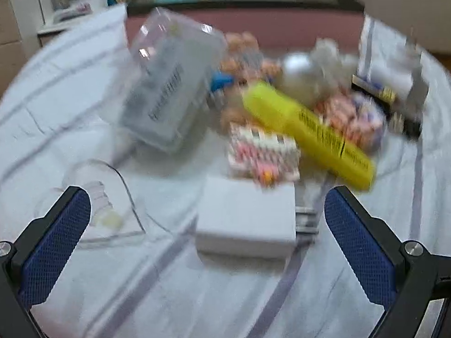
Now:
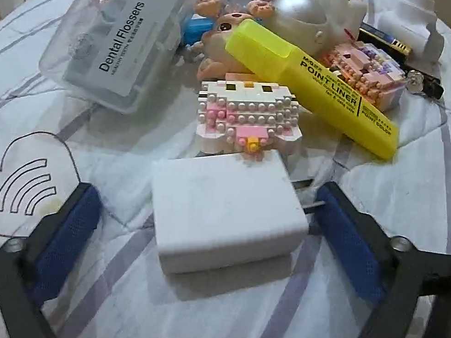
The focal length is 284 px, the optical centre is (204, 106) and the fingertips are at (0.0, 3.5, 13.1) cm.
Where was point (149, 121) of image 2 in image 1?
[184, 156]
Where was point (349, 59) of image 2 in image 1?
[339, 109]
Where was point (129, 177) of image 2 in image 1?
[170, 198]
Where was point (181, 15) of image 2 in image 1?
[209, 76]
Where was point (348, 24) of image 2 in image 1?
[341, 79]
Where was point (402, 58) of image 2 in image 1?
[386, 105]
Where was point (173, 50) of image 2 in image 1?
[203, 102]
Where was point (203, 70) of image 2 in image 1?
[224, 116]
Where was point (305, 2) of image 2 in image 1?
[306, 63]
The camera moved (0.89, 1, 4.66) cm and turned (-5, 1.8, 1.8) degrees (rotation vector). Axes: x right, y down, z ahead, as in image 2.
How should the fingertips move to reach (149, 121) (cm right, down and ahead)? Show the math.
Match in image 1: (184, 156)
Lens distortion: small
With the camera's turn undone = (184, 156) rotated by (5, -1.8, -1.8) degrees = (176, 132)
Parallax in x = 176 - 149 = 27 px
Pixels from centre = 176 - 204 = -28 px
Depth = (focal length * move right - pixels from centre * move ahead) / parallax = (284 * 0.89 - (-28) * 4.66) / 27 = (252.76 - (-130.48)) / 27 = 383.24 / 27 = 14.2 cm
Right of the camera = (x - centre x) * depth / focal length = (149 - 204) * 14.2 / 284 = -2.8 cm
Down from the camera = (y - centre y) * depth / focal length = (121 - 106) * 14.2 / 284 = 0.8 cm
Offset = (right, down, depth) - fingertips = (-2.8, 0.8, 14.2) - (0.0, 3.5, 13.1) = (-2.8, -2.7, 1.1) cm
Would the fingertips close on that exact spot? no
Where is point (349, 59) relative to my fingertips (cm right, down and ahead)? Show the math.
Match in image 1: (339, 109)
Lens distortion: significant, but it mostly cancels in the depth
With the camera's turn undone = (339, 109) rotated by (5, -1.8, -1.8) degrees = (328, 80)
Parallax in x = 328 - 349 = -21 px
Pixels from centre = 328 - 204 = 124 px
Depth = (focal length * move right - pixels from centre * move ahead) / parallax = (284 * 0.89 - 124 * 4.66) / (-21) = (252.76 - 577.84) / (-21) = -325.08 / (-21) = 15.5 cm
Right of the camera ~ 8.8 cm
Down from the camera ~ -2.9 cm
Offset = (right, down, depth) - fingertips = (8.8, -2.9, 15.5) - (0.0, 3.5, 13.1) = (8.8, -6.4, 2.4) cm
Would the fingertips close on that exact spot? no
